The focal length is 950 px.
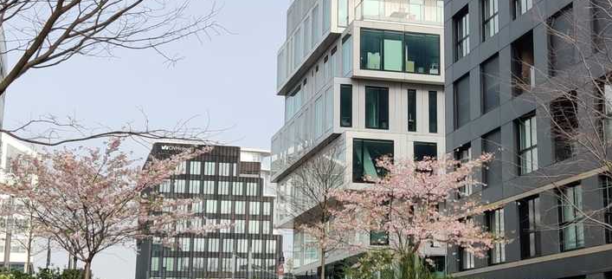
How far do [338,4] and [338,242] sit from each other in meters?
19.5

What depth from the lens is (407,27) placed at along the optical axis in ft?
187

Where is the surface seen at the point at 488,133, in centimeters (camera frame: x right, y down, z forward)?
(734, -26, 3762)

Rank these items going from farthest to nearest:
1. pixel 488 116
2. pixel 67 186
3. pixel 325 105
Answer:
pixel 325 105, pixel 488 116, pixel 67 186

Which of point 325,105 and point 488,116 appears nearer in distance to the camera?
point 488,116

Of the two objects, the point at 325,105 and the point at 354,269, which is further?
the point at 325,105

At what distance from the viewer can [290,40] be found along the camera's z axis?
70.2m

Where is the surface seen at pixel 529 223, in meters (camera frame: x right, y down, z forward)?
(8.30, 3.13, 34.85)

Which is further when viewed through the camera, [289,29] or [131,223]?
[289,29]

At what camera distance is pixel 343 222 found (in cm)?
4218

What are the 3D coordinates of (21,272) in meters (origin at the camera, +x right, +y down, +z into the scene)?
(-6.65, 3.10, 22.69)

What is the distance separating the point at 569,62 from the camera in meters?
30.8

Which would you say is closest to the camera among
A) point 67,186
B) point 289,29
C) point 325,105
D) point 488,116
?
point 67,186

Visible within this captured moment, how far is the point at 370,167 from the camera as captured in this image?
178ft

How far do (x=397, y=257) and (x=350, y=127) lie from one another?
24256 mm

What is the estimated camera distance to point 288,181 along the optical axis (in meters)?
65.5

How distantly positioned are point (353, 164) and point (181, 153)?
29.3m

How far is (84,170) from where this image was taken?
1255 inches

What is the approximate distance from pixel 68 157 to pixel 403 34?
29.3m

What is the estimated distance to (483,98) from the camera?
1529 inches

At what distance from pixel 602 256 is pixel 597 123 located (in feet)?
36.9

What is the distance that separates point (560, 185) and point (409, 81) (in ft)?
90.9

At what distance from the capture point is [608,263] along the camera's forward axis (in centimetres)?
2867
